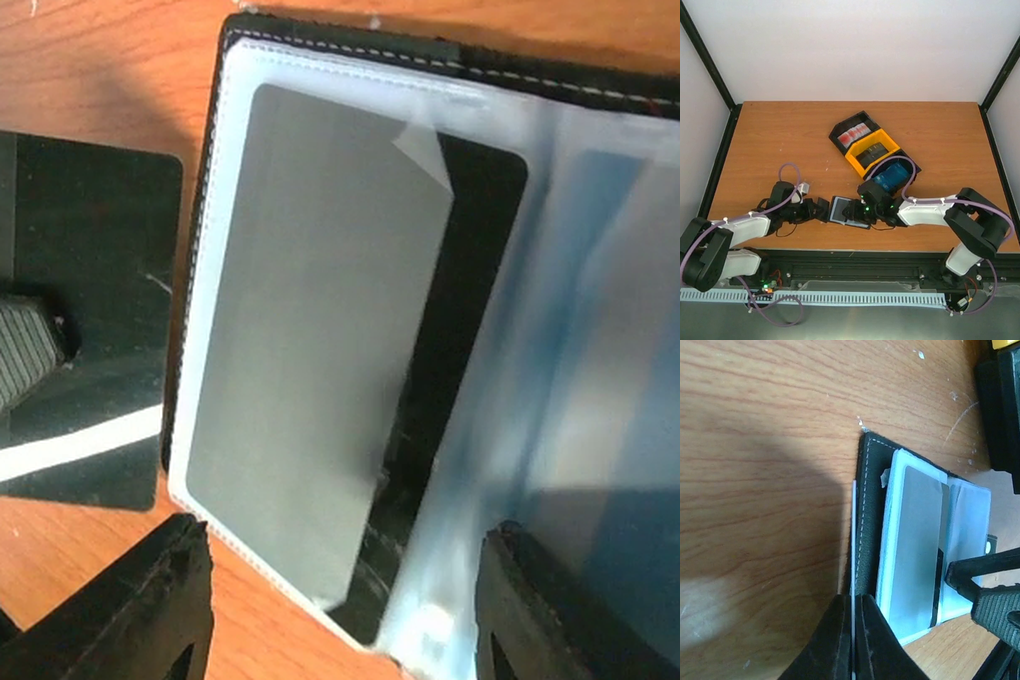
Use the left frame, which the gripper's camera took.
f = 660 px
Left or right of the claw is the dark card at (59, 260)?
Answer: Left.
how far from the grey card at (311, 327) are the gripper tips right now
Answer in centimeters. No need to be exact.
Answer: Approx. 4 cm.
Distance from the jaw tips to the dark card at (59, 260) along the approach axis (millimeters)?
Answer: Approx. 61 mm.
